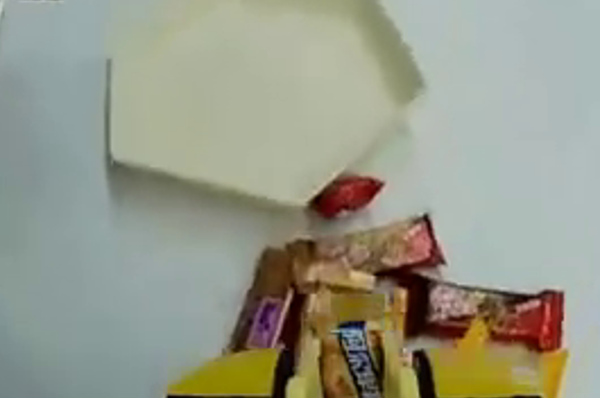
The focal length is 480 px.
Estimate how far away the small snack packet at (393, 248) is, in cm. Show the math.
True span ≈ 5.6 cm
Edges: (335, 261), (435, 239)
Apparent span = sqrt((435 - 335)^2 + (261 - 239)^2) = 102 px
Distance = focal length * true span / apparent span = 480 * 5.6 / 102 = 26.4 cm
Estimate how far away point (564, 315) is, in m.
0.250
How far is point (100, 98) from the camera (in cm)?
31.8
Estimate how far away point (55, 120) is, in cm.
30.2
